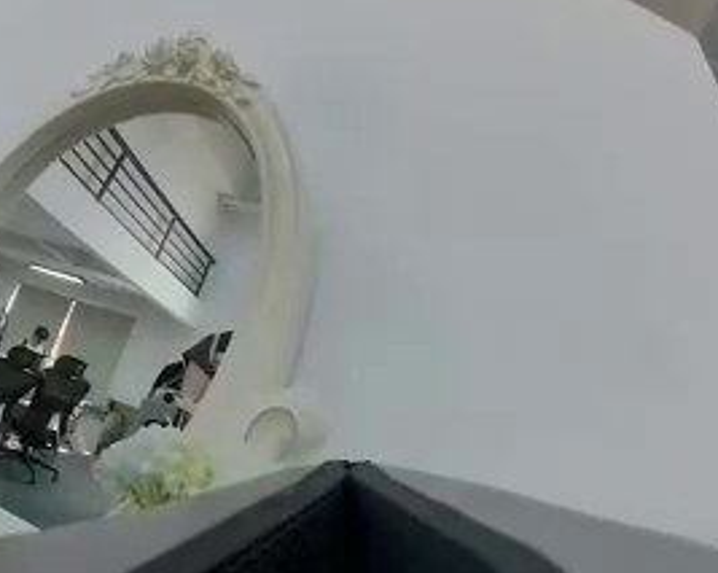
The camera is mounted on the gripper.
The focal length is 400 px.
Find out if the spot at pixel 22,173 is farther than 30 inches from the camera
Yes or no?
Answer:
no
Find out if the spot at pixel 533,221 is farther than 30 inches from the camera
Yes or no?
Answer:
no
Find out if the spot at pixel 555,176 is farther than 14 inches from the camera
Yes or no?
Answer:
yes
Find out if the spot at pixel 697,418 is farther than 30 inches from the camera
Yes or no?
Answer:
no
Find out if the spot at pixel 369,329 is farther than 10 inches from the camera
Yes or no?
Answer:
yes
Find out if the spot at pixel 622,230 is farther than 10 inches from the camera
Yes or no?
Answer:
yes
